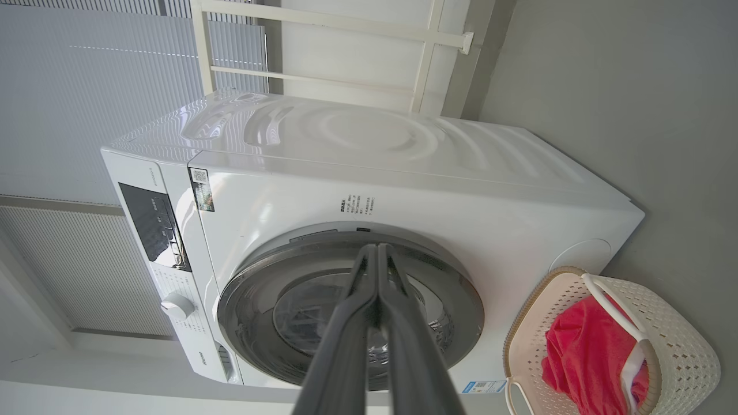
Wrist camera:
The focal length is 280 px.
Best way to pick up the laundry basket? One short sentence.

Lift it by its handles and keep it level so nothing spills.

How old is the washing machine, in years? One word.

Unknown

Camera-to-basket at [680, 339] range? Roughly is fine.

33 centimeters

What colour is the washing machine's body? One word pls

White

